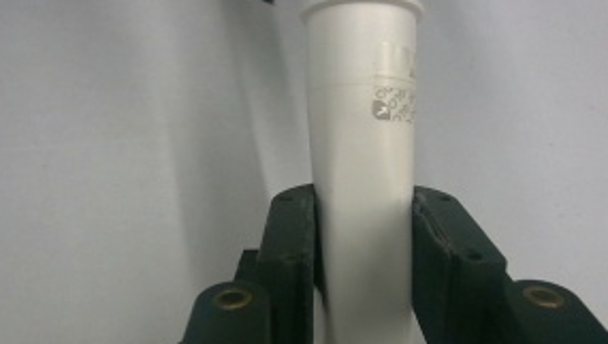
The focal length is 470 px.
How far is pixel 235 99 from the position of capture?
0.157 metres

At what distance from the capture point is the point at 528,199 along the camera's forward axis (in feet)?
0.576

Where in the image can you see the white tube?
[361,157]

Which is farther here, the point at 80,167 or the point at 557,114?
the point at 557,114

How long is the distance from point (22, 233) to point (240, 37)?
9.2cm

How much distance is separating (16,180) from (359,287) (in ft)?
0.341

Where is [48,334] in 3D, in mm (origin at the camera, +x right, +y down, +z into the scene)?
(-66, 42, 119)

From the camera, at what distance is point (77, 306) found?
0.403 feet

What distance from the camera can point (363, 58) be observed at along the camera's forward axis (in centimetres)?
8.0

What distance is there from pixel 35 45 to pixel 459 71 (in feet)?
0.497

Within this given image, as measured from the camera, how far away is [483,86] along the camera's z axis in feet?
0.622

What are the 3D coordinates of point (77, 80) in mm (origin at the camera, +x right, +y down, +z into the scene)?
(-69, -28, 145)

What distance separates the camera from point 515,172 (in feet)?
0.586

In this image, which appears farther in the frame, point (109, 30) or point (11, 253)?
point (109, 30)

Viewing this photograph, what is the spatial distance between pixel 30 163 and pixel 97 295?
0.042 m

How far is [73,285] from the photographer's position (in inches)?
4.90

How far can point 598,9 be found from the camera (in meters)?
0.230

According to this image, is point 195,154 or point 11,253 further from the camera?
point 195,154
